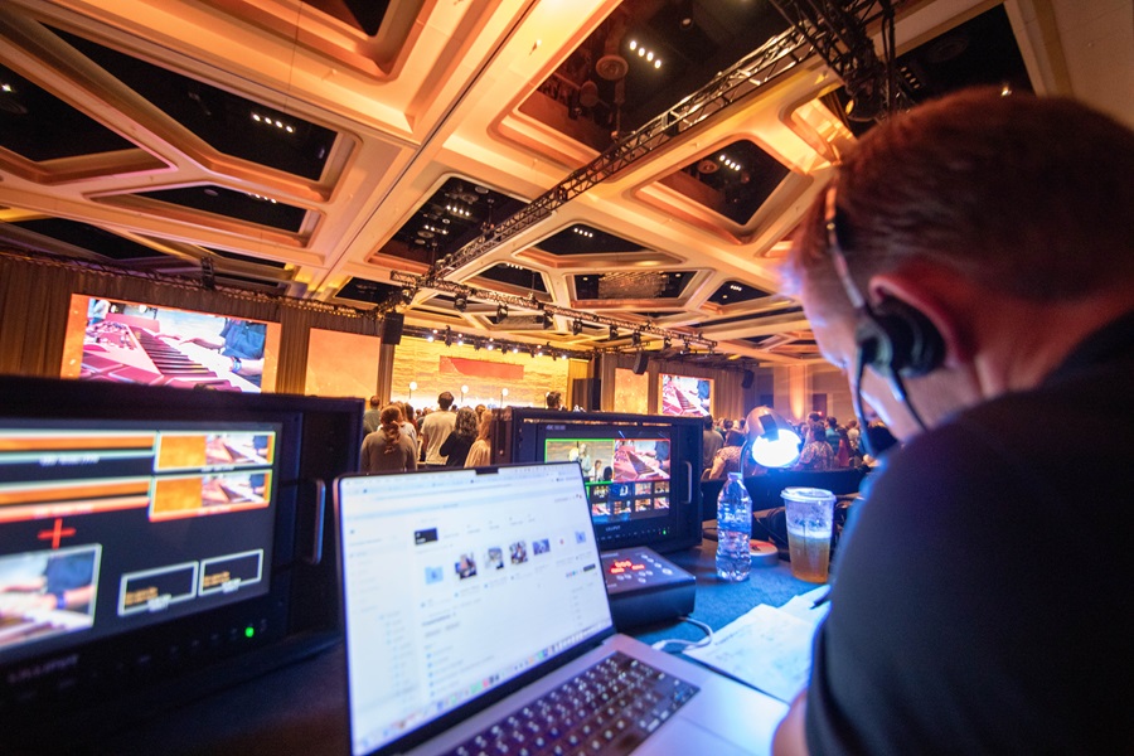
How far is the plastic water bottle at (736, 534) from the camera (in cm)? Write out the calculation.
Opposite edges: (736, 472), (732, 582)
Physical size ≈ 36.2 cm
Size in pixels = sqrt((736 - 732)^2 + (582 - 472)^2) = 110 px
Focal length ≈ 430 px
Depth = focal length * physical size / size in pixels = 430 * 36.2 / 110 = 141.5 cm
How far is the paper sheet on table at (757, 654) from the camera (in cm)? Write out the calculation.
Opposite edges: (686, 650), (793, 700)
Physical size ≈ 23.5 cm
Size in pixels = sqrt((793 - 686)^2 + (700 - 650)^2) = 118 px
Depth = focal length * physical size / size in pixels = 430 * 23.5 / 118 = 85.6 cm
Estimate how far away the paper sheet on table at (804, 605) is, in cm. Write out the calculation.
Opposite edges: (780, 606), (828, 606)
Physical size ≈ 11.8 cm
Size in pixels = 828 - 780 = 48 px
Depth = focal length * physical size / size in pixels = 430 * 11.8 / 48 = 105.7 cm
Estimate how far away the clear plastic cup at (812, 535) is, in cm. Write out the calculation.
Opposite edges: (810, 488), (800, 580)
Physical size ≈ 28.0 cm
Size in pixels = sqrt((810 - 800)^2 + (580 - 488)^2) = 93 px
Depth = focal length * physical size / size in pixels = 430 * 28.0 / 93 = 129.5 cm
